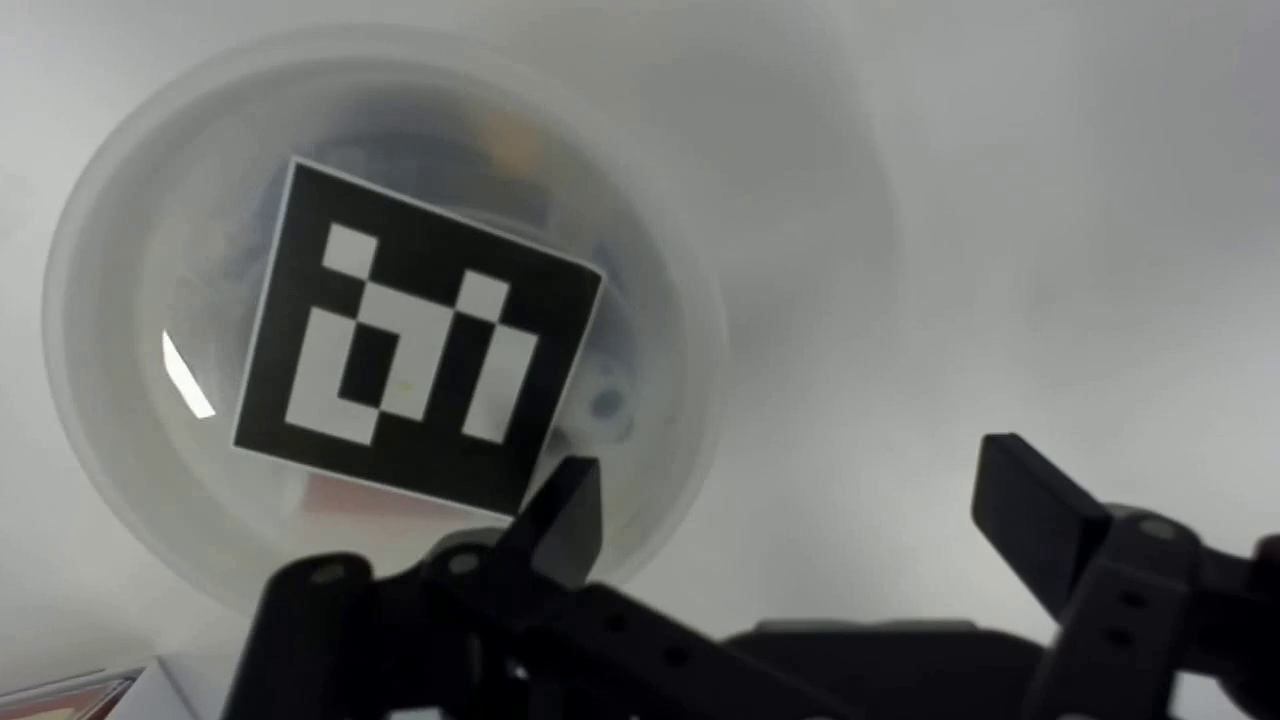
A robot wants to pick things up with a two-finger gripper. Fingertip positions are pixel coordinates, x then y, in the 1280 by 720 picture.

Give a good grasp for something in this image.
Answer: [[263, 257], [610, 380]]

